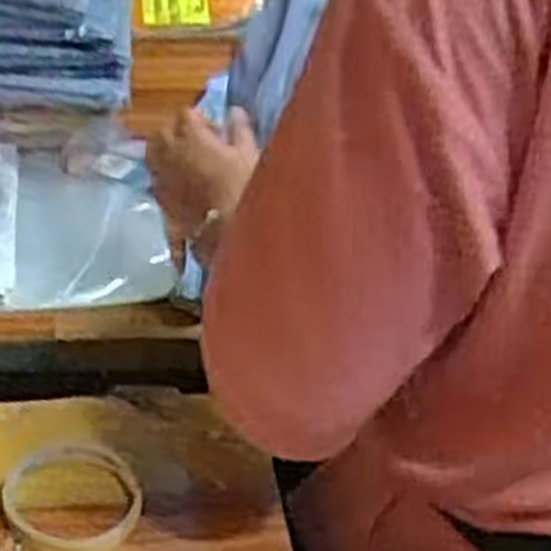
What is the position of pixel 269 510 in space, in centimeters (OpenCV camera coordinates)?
(-0.4, 15.1, 74.2)

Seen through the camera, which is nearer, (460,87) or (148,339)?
(460,87)

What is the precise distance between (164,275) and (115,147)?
156 millimetres

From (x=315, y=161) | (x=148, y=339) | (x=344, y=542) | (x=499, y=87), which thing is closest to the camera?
(x=499, y=87)

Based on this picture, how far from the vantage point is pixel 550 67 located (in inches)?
18.70

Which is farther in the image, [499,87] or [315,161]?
[315,161]

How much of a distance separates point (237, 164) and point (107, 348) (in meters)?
0.16

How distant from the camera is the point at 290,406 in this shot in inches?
23.55

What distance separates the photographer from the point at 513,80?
1.585 feet

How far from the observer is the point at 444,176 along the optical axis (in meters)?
0.51

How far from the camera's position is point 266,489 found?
74.9 centimetres

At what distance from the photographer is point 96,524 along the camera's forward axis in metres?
0.70

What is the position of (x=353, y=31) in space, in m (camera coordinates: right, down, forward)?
(0.031, -0.098, 0.481)

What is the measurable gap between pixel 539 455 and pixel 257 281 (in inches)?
6.69

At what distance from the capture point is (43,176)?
0.97 meters

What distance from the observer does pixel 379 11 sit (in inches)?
19.19

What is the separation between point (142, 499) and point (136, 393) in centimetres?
9.5

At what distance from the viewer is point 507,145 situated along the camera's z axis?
49.3 centimetres

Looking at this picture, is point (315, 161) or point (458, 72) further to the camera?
point (315, 161)

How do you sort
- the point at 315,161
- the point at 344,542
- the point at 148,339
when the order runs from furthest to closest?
the point at 148,339 → the point at 344,542 → the point at 315,161

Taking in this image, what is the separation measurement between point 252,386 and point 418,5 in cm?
22.0

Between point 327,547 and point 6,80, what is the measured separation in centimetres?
45.8

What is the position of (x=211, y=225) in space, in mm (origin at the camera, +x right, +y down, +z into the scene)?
(-44, -34, 795)
